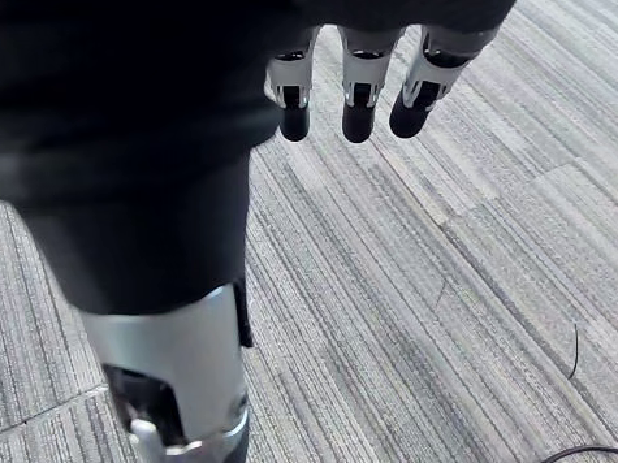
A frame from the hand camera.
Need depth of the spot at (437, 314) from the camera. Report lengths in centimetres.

52.2 centimetres

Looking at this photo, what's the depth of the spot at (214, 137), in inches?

2.0 inches

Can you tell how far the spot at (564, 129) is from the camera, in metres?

0.732 metres

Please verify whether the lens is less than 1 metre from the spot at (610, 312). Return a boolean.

True

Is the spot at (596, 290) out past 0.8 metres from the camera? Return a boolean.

False

